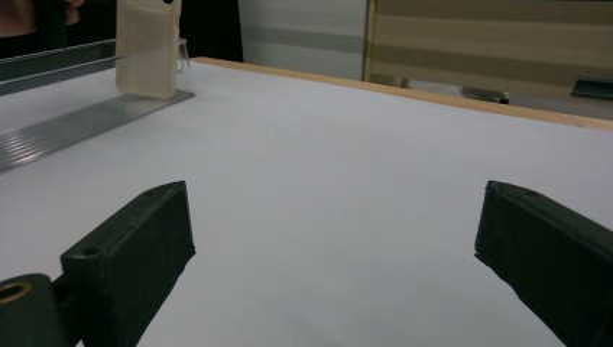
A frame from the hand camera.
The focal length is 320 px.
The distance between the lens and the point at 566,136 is 311 millimeters.
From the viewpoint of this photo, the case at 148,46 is 380 millimeters away.
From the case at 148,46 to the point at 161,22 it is 35 millimeters.
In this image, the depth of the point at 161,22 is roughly 382 millimeters.
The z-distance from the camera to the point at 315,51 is 1580 millimeters.
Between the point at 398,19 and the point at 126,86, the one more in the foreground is the point at 126,86.
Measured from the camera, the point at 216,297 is 173 millimeters away.
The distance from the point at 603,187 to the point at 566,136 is 88 millimeters.
